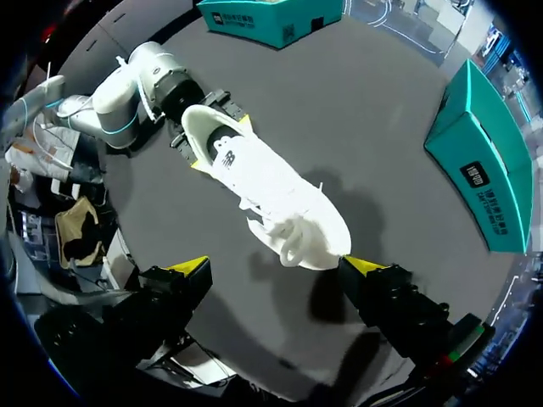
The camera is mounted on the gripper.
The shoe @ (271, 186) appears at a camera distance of 188 millimetres.
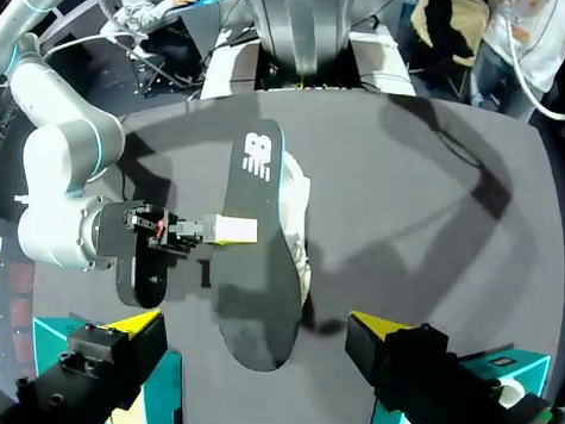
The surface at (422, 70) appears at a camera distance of 1395 millimetres.
